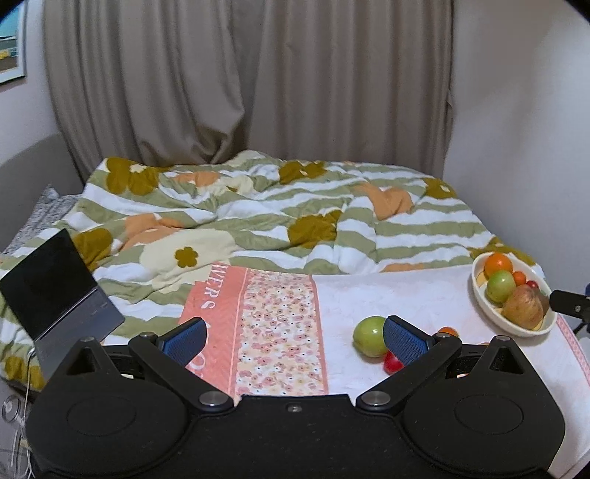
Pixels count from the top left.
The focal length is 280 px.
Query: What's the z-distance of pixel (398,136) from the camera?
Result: Its depth is about 1389mm.
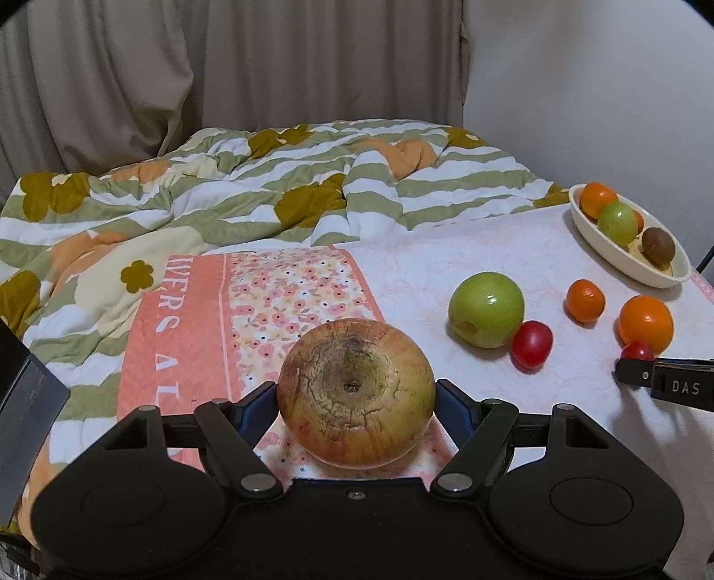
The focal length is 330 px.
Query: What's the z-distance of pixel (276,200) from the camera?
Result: Its depth is about 682mm.
